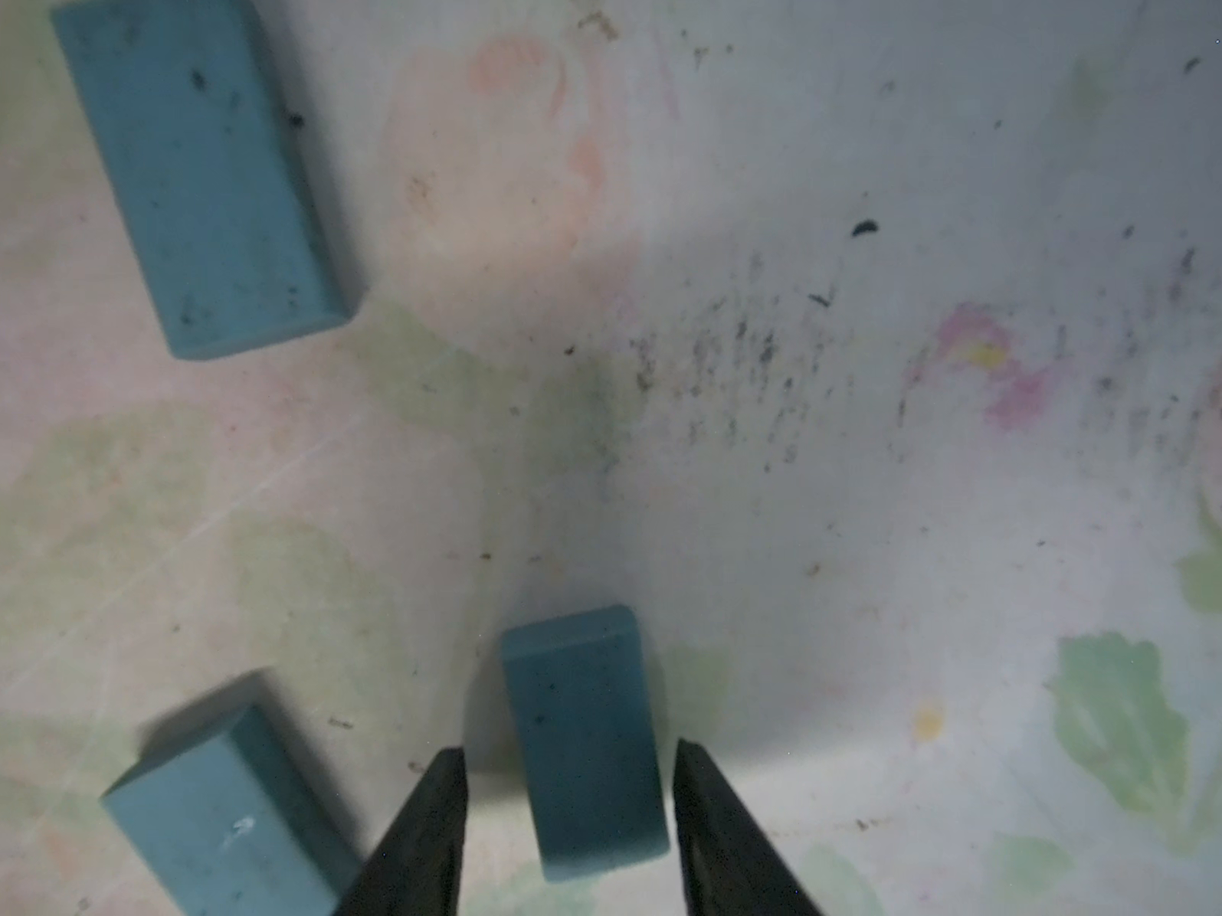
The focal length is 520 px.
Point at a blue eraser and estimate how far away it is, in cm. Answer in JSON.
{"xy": [170, 59], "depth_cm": 7.1}
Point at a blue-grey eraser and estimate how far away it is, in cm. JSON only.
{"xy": [221, 818], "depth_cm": 9.0}
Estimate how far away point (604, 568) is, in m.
0.098
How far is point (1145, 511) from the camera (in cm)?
10.7
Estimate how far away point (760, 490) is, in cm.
9.9
